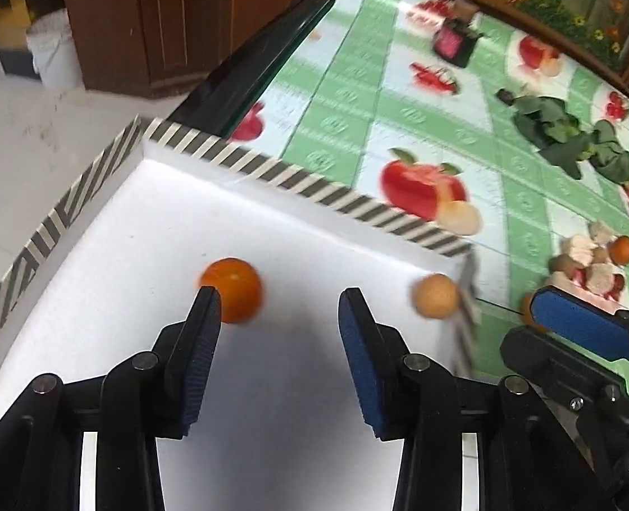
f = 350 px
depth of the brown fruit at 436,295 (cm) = 19
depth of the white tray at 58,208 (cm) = 14
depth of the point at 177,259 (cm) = 18
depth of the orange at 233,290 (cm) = 16
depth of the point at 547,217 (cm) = 28
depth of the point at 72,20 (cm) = 94
